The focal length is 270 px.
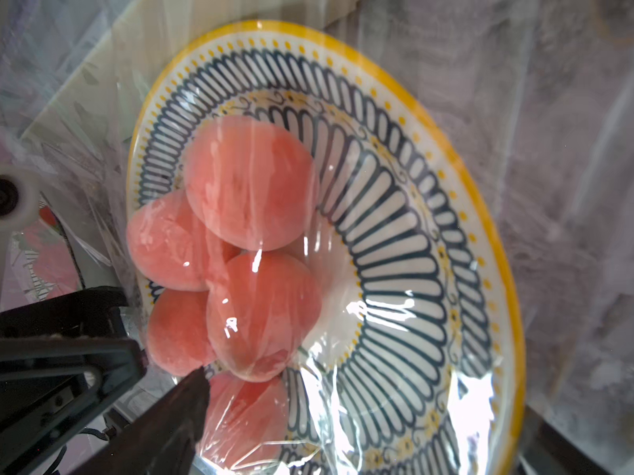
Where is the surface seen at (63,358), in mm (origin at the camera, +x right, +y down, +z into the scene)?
(-93, 42, 106)

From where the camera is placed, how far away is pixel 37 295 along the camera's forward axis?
1.034 ft

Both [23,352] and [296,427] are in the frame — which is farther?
[296,427]

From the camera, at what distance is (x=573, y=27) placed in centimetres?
6.7

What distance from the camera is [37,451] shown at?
10.2 centimetres

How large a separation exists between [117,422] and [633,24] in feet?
1.978

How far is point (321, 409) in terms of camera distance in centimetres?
14.0

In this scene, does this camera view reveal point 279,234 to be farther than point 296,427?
No

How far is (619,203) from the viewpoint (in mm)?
69

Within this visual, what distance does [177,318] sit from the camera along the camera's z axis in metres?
0.136

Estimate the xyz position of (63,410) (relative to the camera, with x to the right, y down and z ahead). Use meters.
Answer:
(-0.091, 0.058, 0.104)

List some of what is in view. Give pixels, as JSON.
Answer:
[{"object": "plastic wrap", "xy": [407, 304]}]

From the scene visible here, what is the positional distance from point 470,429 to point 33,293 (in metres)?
0.430

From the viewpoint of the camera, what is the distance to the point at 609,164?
0.069 meters

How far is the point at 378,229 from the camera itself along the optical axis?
10.7 cm

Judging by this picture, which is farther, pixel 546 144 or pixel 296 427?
pixel 296 427

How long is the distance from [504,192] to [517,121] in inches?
0.82
